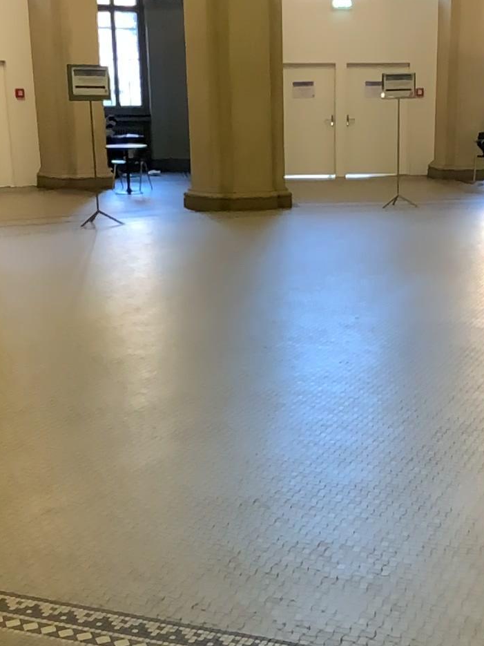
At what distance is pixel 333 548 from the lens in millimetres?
3769

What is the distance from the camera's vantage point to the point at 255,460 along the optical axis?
466cm

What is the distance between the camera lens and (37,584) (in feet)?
11.7

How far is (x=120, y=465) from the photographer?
183 inches

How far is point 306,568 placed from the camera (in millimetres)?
3614
